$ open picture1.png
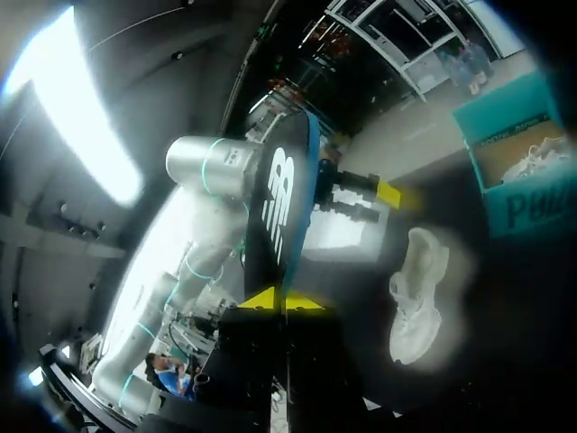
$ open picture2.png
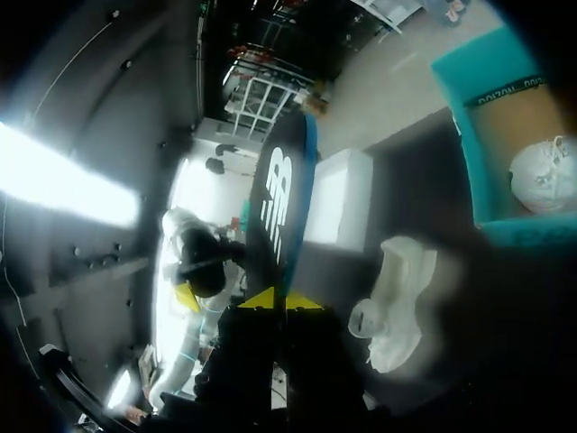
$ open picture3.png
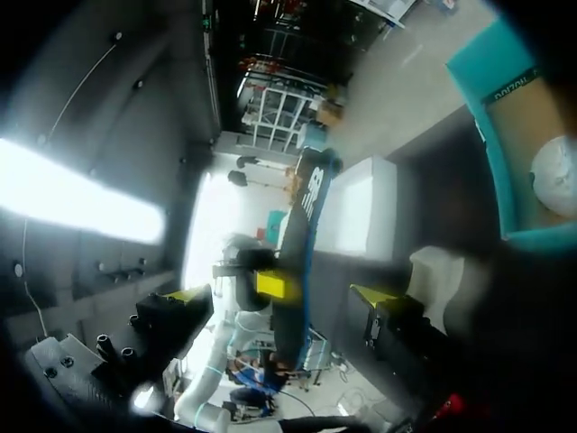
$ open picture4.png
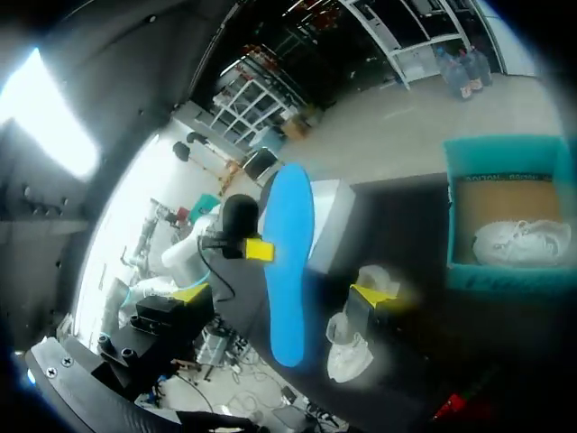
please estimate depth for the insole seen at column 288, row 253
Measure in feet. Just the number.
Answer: 0.7
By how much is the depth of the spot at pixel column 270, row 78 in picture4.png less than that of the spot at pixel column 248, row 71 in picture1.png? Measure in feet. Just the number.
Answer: 1.8
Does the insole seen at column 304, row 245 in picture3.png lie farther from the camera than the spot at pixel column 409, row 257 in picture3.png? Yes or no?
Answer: no
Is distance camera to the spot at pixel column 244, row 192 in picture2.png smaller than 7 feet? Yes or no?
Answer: no
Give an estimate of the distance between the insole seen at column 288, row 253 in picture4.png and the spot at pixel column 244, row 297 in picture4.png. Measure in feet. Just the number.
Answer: 2.2
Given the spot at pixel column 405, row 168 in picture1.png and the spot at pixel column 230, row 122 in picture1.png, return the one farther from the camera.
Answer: spot at pixel column 230, row 122 in picture1.png
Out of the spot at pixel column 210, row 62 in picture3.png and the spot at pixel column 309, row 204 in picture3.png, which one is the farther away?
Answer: spot at pixel column 210, row 62 in picture3.png
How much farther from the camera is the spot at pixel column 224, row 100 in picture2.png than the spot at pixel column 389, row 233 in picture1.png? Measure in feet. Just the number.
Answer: 12.0
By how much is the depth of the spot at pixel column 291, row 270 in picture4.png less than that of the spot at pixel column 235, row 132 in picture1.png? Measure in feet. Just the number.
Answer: 15.5
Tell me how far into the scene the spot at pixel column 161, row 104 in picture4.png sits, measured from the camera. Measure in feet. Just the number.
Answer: 11.6
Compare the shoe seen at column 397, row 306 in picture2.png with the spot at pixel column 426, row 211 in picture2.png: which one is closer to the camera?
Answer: shoe seen at column 397, row 306 in picture2.png
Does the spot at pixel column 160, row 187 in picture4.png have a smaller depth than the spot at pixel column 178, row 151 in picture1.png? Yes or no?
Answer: no
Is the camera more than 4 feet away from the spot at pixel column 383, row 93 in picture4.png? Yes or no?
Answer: yes
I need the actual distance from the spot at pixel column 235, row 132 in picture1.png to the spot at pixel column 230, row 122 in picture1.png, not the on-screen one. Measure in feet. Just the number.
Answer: 1.1
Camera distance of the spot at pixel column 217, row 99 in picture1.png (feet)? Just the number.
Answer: 11.3
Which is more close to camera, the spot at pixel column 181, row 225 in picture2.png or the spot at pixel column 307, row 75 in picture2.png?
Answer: spot at pixel column 181, row 225 in picture2.png
